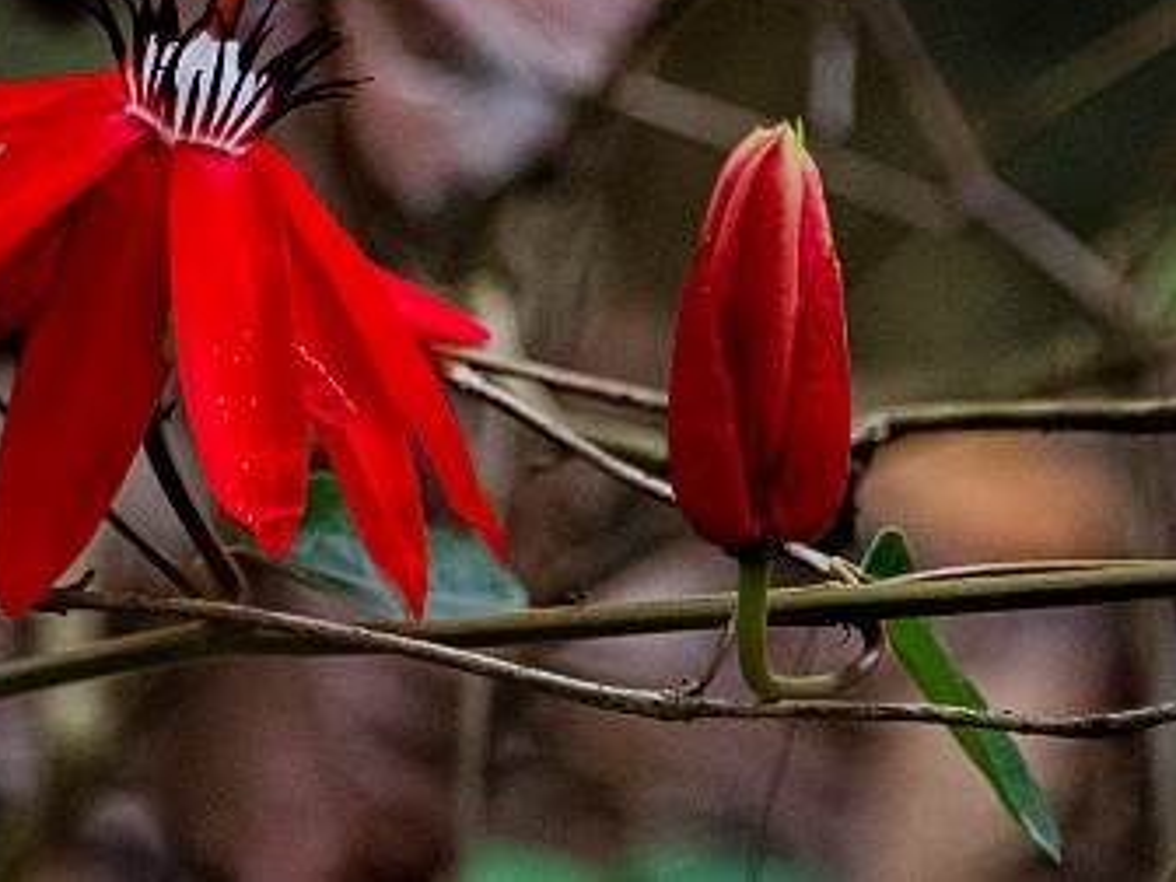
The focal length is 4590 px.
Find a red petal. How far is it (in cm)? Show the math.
Location: (82, 383)
Edge pixels: (15, 614), (152, 148)
Size in pixels = √((152 - 15)² + (614 - 148)²) = 486 px
Physical size ≈ 3.9 cm
Distance = focal length · physical size / size in pixels = 4590 · 3.9 / 486 = 36.8 cm
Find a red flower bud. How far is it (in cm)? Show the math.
Location: (761, 358)
Edge pixels: (750, 547), (771, 131)
Size in pixels = √((771 - 750)² + (547 - 131)²) = 417 px
Physical size ≈ 3.2 cm
Distance = focal length · physical size / size in pixels = 4590 · 3.2 / 417 = 35.2 cm
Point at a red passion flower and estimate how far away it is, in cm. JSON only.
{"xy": [148, 264], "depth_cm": 37.5}
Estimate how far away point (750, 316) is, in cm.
35.0
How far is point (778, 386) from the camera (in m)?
0.349
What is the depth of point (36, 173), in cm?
37.2
